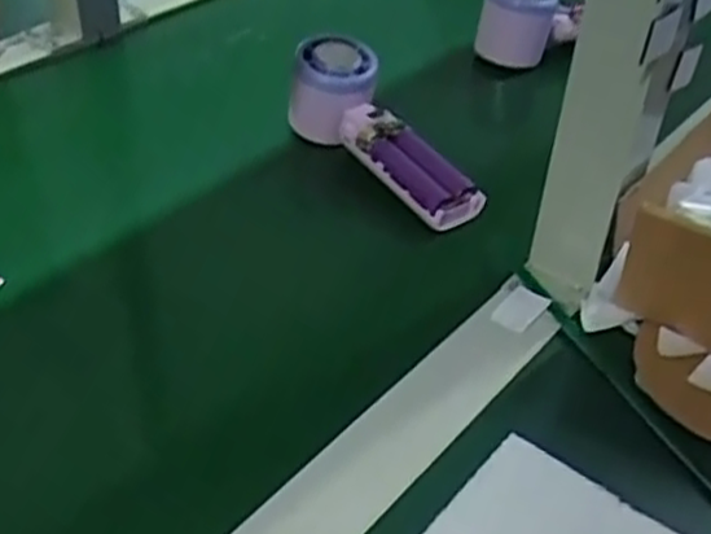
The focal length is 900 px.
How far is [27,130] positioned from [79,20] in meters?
0.101

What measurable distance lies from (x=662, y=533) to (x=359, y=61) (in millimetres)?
348

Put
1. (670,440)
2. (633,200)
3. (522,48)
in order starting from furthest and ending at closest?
(522,48), (633,200), (670,440)

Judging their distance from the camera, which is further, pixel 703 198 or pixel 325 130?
pixel 325 130

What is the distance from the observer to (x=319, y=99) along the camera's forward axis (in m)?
0.581

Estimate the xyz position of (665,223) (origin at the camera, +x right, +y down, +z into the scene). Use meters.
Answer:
(0.144, -0.020, 0.420)

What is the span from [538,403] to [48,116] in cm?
47.9

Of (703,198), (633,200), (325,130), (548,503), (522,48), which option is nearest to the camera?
(548,503)

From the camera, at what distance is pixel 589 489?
38.4 cm

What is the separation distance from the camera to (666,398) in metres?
0.438

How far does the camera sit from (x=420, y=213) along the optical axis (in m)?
0.541

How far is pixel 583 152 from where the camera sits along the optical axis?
0.581 metres

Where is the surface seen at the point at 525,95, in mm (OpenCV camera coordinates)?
(138, -140, 736)

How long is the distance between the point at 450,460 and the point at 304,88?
0.276m

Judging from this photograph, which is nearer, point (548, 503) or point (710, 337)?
point (548, 503)

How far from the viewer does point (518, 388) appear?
443 mm

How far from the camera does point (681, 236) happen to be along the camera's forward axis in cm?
41.7

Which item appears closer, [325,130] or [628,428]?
[628,428]

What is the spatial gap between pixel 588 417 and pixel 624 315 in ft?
0.256

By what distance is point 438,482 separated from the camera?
393 millimetres

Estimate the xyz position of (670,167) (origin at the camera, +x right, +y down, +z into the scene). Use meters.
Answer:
(0.200, -0.063, 0.574)

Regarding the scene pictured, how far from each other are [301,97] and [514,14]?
20.1 centimetres

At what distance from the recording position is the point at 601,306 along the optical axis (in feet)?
1.587
